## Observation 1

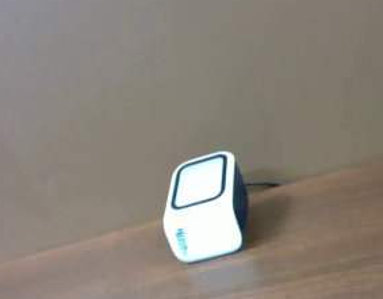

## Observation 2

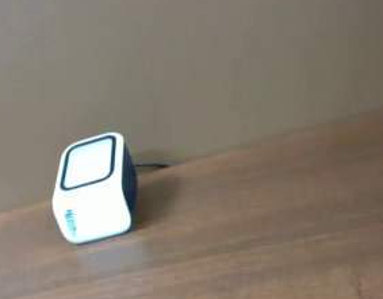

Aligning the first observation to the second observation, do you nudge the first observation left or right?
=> Left.
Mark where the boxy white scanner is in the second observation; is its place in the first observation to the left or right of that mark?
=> Right.
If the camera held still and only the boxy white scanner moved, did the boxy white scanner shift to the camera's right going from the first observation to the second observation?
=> No.
